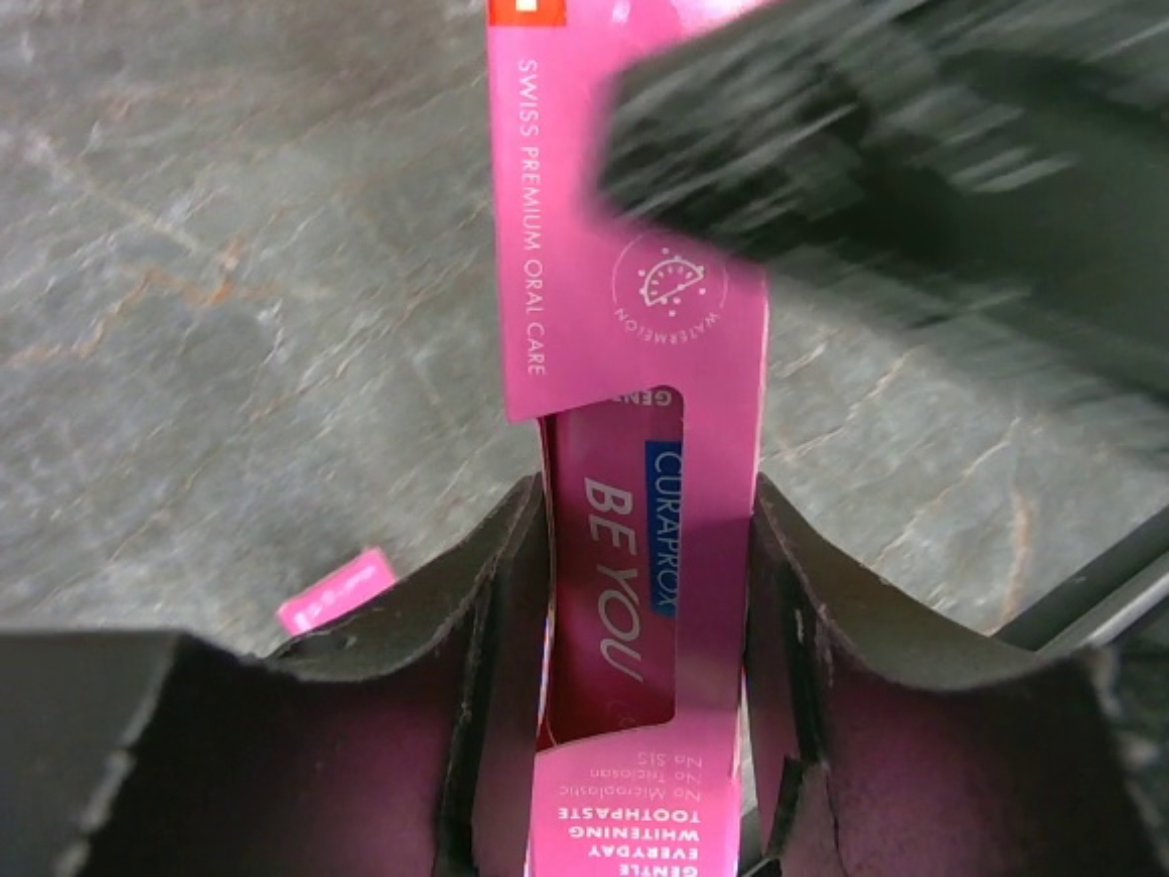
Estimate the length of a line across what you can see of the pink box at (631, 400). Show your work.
Actual size ≈ 3.5 cm
Endpoints: (506, 400), (760, 400)
Size in the image = 760 - 506 = 254 px
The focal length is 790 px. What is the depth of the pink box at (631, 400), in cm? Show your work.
Depth = focal length · actual size / size in the image = 790 · 3.5 / 254 = 10.9 cm
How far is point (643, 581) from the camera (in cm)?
12.3
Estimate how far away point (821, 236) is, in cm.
6.5
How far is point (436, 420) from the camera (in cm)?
33.5
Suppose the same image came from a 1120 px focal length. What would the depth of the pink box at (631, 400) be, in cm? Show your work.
Depth = focal length · actual size / size in the image = 1120 · 3.5 / 254 = 15.4 cm
